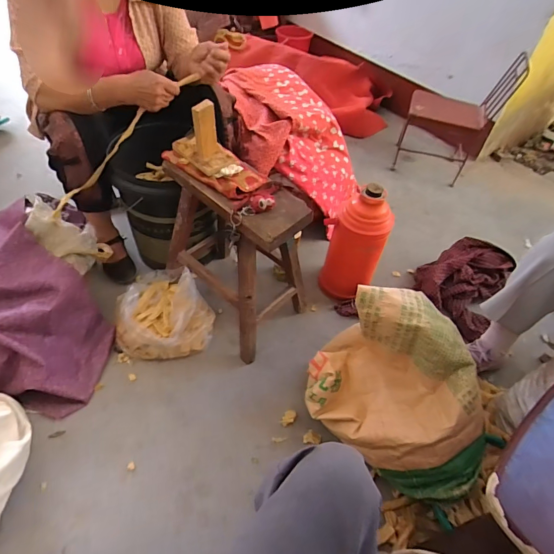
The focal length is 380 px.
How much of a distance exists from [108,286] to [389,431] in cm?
93.6

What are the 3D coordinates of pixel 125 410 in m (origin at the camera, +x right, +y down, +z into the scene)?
(-0.368, 0.326, 0.934)

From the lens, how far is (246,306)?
920 millimetres

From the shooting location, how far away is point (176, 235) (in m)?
1.000

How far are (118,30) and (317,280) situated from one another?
0.877 meters

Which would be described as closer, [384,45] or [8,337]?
[8,337]

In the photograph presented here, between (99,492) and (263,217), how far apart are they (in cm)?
68.8

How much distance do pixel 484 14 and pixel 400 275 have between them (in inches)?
45.57

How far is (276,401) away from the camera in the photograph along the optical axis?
985 mm

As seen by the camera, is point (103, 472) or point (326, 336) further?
point (326, 336)

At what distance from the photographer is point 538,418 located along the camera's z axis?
0.546 meters

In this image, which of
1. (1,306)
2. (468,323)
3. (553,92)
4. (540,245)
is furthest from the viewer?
(553,92)

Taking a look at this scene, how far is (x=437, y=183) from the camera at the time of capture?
173.5cm

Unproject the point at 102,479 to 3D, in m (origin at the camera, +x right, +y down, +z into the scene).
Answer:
(-0.385, 0.445, 0.844)

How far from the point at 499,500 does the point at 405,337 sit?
1.024 ft

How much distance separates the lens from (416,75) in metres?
1.854

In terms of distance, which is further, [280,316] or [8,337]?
[280,316]

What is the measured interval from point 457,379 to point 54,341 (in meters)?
0.931

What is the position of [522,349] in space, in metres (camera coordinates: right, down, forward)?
(0.762, 0.225, 1.188)

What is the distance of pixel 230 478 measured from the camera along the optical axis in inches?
33.91

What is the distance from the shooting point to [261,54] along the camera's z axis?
209.7 cm

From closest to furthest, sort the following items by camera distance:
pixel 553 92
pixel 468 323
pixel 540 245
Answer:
pixel 540 245 → pixel 468 323 → pixel 553 92

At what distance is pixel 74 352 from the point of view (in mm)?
1003
